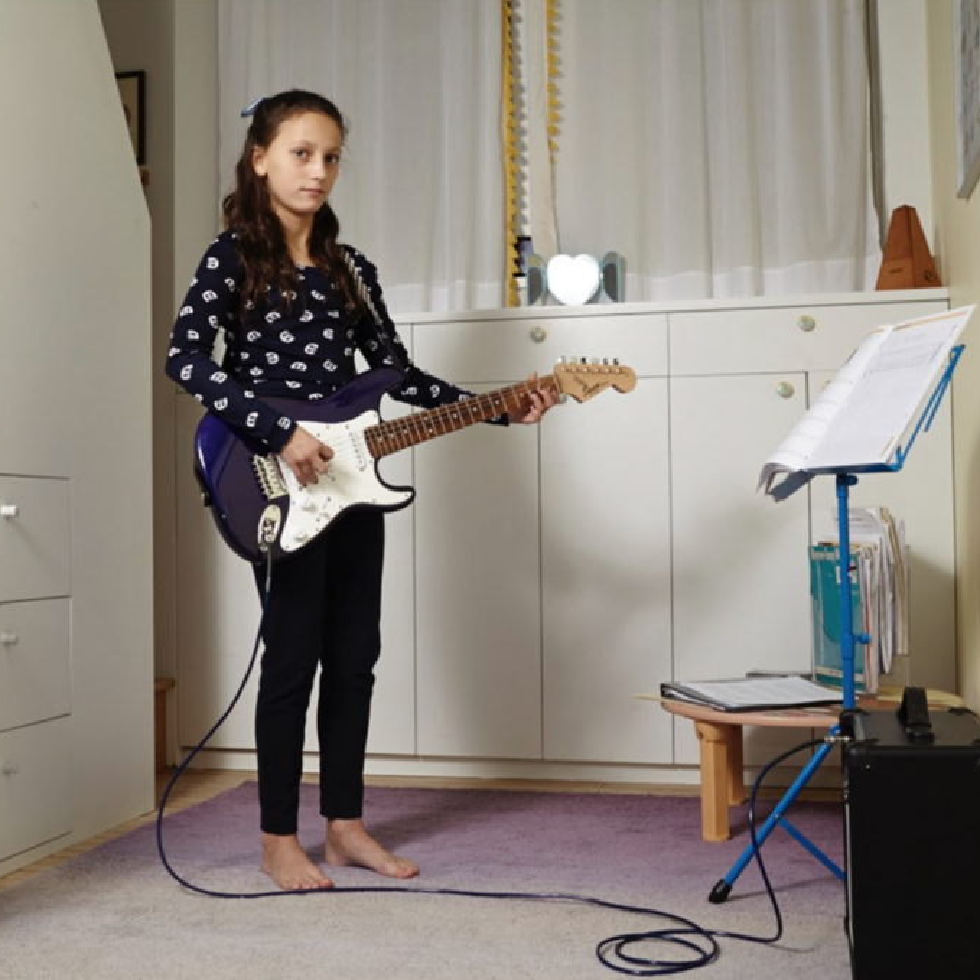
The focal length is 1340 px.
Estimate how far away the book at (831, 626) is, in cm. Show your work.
Opposite edges: (833, 542), (838, 689)
Actual size ≈ 25.1 cm
Size in pixels = √((838 − 833)² + (689 − 542)²) = 147 px
Distance = focal length × actual size ÷ size in pixels = 1340 × 25.1 ÷ 147 = 228.8 cm
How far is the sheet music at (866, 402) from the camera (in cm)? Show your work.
Opposite edges: (758, 488), (974, 306)
Actual size ≈ 38.1 cm
Size in pixels = √((974 − 758)² + (488 − 306)²) = 282 px
Distance = focal length × actual size ÷ size in pixels = 1340 × 38.1 ÷ 282 = 181.0 cm
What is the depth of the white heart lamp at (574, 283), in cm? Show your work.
Opposite edges: (547, 279), (601, 279)
Actual size ≈ 12.9 cm
Size in pixels = 601 − 547 = 54 px
Distance = focal length × actual size ÷ size in pixels = 1340 × 12.9 ÷ 54 = 320.1 cm
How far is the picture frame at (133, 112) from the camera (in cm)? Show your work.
Opposite edges: (139, 69), (140, 166)
Actual size ≈ 25.8 cm
Size in pixels = √((140 − 139)² + (166 − 69)²) = 97 px
Distance = focal length × actual size ÷ size in pixels = 1340 × 25.8 ÷ 97 = 356.4 cm
